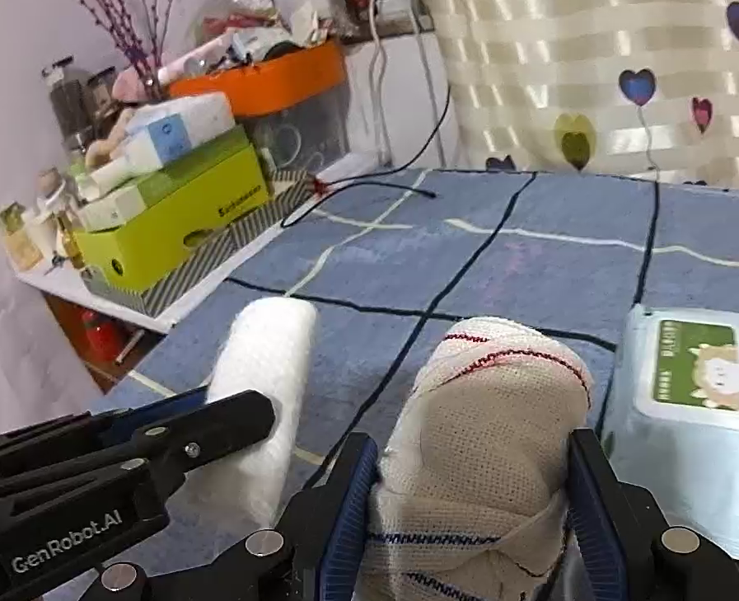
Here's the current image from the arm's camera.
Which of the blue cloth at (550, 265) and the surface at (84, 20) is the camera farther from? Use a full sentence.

From the camera's viewpoint, the farther of the blue cloth at (550, 265) and the surface at (84, 20) is the surface at (84, 20).

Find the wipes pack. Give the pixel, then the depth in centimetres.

(690, 428), 19.2 cm

